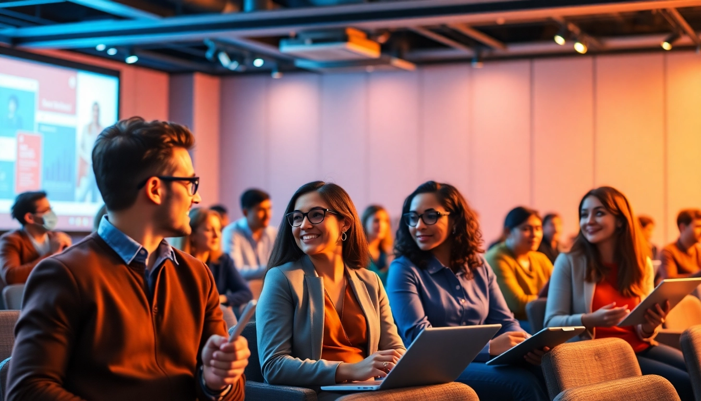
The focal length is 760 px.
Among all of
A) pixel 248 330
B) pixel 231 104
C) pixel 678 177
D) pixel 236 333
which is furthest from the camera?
pixel 231 104

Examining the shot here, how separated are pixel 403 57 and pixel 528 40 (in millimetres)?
1544

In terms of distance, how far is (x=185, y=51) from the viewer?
32.6 feet

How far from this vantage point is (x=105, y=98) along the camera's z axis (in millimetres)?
9141

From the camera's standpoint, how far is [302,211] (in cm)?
289

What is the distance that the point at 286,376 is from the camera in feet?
8.63

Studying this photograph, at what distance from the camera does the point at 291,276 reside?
2.79m

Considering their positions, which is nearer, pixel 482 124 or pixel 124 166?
pixel 124 166

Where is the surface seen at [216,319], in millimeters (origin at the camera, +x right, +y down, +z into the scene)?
(-353, 312, 1990)

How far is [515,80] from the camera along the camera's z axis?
31.6 ft

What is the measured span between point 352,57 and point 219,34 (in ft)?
5.00

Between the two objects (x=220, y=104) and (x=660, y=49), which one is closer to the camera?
(x=660, y=49)

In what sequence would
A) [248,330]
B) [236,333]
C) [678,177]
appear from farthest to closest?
[678,177] → [248,330] → [236,333]

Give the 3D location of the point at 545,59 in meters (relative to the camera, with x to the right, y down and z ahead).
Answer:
(2.45, -1.77, 9.49)

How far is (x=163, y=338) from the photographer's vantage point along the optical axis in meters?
1.82

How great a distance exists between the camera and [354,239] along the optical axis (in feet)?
9.87

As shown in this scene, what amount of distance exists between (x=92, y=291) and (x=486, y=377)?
201 cm

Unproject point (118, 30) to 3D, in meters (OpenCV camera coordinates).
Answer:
(-2.43, -1.78, 7.91)

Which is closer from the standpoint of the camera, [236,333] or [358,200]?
[236,333]

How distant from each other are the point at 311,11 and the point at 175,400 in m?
5.74

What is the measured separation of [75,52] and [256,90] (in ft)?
8.48

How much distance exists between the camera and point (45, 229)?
5617mm

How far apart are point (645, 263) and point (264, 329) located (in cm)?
227
